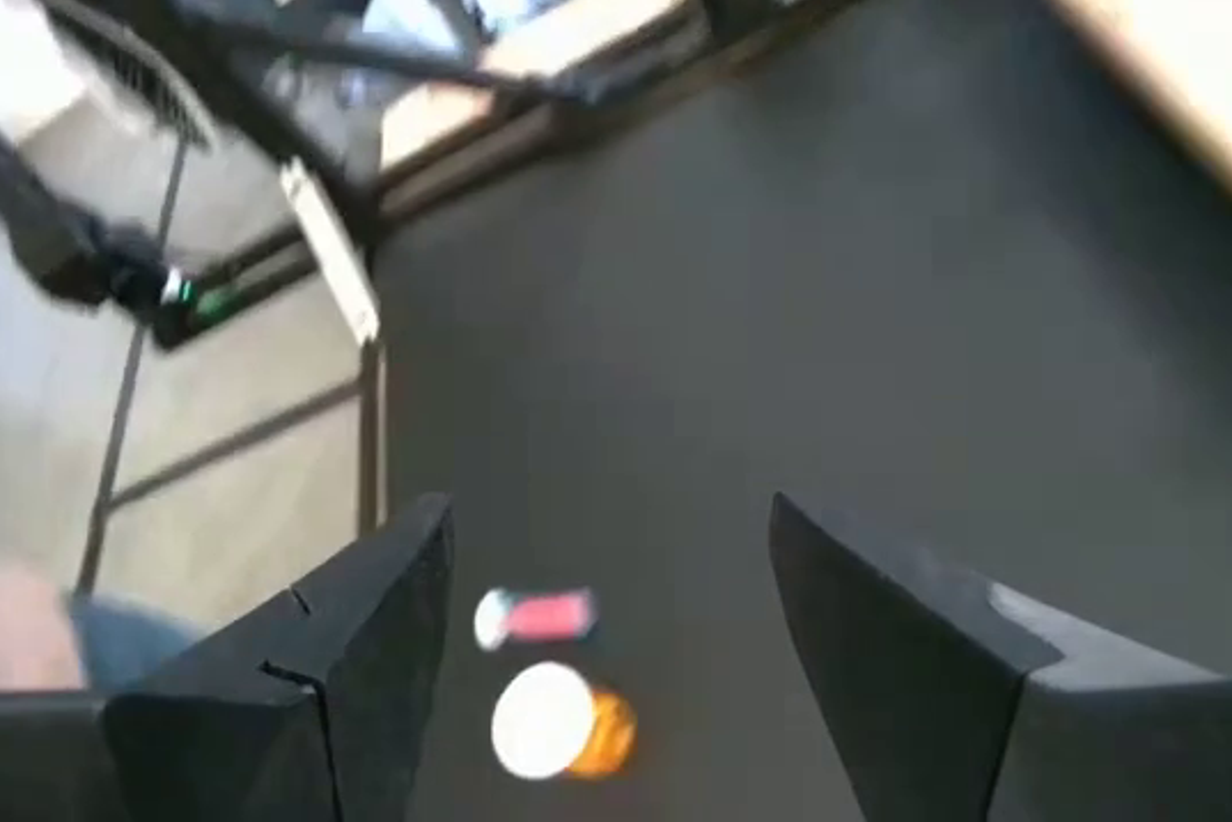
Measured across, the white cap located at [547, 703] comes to 55 millimetres.
